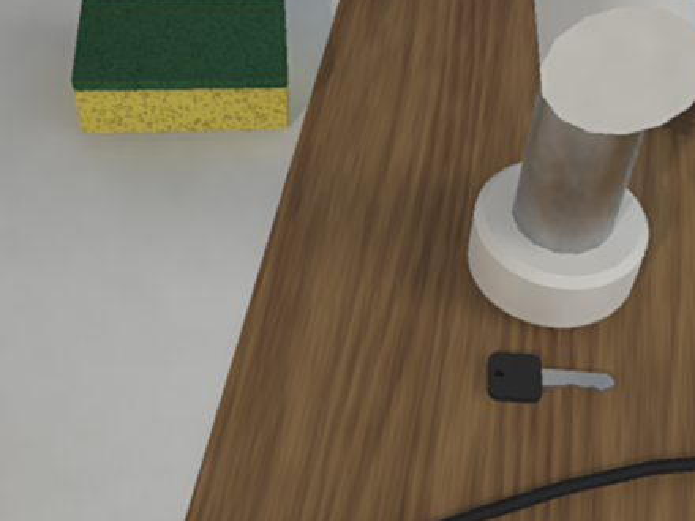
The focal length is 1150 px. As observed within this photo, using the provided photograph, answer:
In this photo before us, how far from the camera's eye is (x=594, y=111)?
1.334 ft

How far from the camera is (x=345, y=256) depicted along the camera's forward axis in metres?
0.52

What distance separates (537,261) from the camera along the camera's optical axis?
0.48 m

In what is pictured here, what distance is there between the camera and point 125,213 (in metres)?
0.54

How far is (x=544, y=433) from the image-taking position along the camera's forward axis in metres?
0.47

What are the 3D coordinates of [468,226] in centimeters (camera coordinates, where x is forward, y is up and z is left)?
(53.7, 1.6, -5.7)

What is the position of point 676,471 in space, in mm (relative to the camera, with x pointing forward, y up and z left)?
(453, -84, -131)

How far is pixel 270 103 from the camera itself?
55.8cm

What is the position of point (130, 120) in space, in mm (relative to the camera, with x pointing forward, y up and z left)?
(561, 68, 106)

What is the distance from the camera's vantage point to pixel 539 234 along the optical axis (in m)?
0.48

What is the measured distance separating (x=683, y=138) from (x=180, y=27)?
10.19 inches

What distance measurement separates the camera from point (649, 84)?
39.5 cm

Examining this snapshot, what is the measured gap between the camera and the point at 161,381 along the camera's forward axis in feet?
1.57

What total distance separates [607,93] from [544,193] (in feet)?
0.23

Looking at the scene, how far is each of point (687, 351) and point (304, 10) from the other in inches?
11.19
